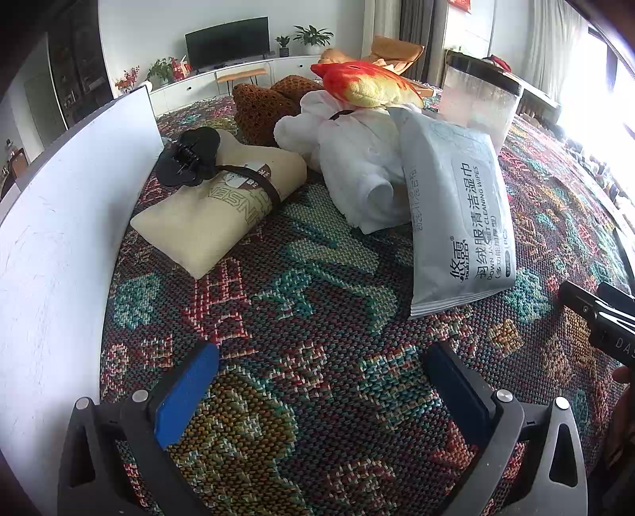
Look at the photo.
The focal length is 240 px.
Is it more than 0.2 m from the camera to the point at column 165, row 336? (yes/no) no
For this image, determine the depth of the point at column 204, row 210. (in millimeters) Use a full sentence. The point at column 204, row 210 sits 121 mm from the camera.
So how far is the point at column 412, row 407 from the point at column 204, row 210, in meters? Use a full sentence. The 3D distance between the point at column 412, row 407 and the point at column 204, row 210 comes to 0.145 m.
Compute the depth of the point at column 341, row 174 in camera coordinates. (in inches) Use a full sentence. The point at column 341, row 174 appears at a camera distance of 5.2 in.
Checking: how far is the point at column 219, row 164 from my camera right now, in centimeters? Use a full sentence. The point at column 219, row 164 appears at a camera distance of 14.6 cm.
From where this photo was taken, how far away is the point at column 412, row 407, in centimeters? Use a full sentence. Measured from the camera, the point at column 412, row 407 is 9.3 cm away.
